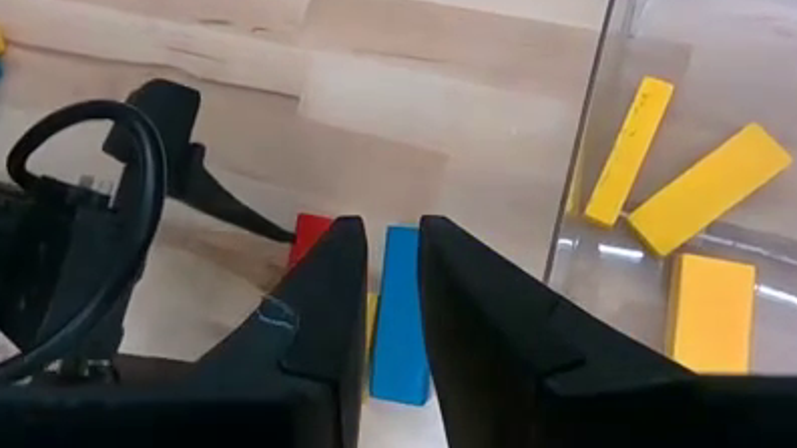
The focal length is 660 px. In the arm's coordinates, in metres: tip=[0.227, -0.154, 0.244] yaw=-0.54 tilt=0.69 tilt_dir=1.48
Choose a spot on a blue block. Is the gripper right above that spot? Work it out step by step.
Blue block: pixel (400, 366)
Spot straight below the gripper: (528, 288)
Error right in the picture ~ -0.065 m
Error up in the picture ~ -0.040 m
Picture right, in the arm's axes = (cos(yaw), sin(yaw)) = (cos(-0.54), sin(-0.54)) = (0.858, -0.514)
Picture up, in the arm's axes = (-sin(yaw), cos(yaw)) = (0.514, 0.858)
Move = error right * picture right + error up * picture up = -0.065 * (0.858, -0.514) + (-0.040) * (0.514, 0.858) = (-0.076, -0.001) m
Goal = tip + move = (0.227, -0.154) + (-0.076, -0.001) = (0.151, -0.155) m
Distance to move = sqrt((-0.076)**2 + (-0.001)**2) = 0.076 m
Lined up (within 0.02 m)? 0.076 >= 0.02, so no
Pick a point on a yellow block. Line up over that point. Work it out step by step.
Yellow block: pixel (739, 165)
Spot straight below the gripper: (528, 288)
Error right in the picture ~ 0.103 m
Error up in the picture ~ 0.055 m
Picture right, in the arm's axes = (cos(yaw), sin(yaw)) = (cos(-0.54), sin(-0.54)) = (0.858, -0.514)
Picture up, in the arm's axes = (-sin(yaw), cos(yaw)) = (0.514, 0.858)
Move = error right * picture right + error up * picture up = 0.103 * (0.858, -0.514) + 0.055 * (0.514, 0.858) = (0.117, -0.006) m
Goal = tip + move = (0.227, -0.154) + (0.117, -0.006) = (0.344, -0.160) m
Distance to move = sqrt(0.117**2 + (-0.006)**2) = 0.117 m
Lined up before moving (within 0.02 m)? 0.117 >= 0.02, so no
